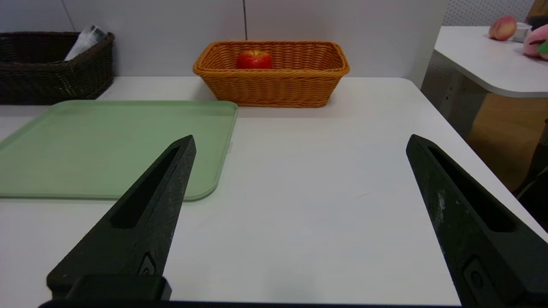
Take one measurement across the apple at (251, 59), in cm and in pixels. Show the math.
Actual size: about 7.3 cm
Edges: (236, 59), (271, 59)
Size in the image = 271 - 236 = 35 px
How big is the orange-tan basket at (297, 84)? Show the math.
Actual size: about 26.7 cm
Edges: (195, 73), (344, 74)
Size in the image = sqrt((344 - 195)^2 + (74 - 73)^2) = 149 px
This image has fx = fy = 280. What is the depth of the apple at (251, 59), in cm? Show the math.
Depth = focal length * actual size / size in the image = 280 * 7.3 / 35 = 58.4 cm
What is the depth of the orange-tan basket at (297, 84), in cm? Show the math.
Depth = focal length * actual size / size in the image = 280 * 26.7 / 149 = 50.2 cm
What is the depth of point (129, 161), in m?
0.429
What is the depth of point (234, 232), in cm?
32.9
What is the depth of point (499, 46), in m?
0.884
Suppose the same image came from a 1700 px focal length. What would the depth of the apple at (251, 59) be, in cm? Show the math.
Depth = focal length * actual size / size in the image = 1700 * 7.3 / 35 = 354.6 cm
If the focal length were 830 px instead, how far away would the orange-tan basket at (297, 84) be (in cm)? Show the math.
Depth = focal length * actual size / size in the image = 830 * 26.7 / 149 = 148.7 cm
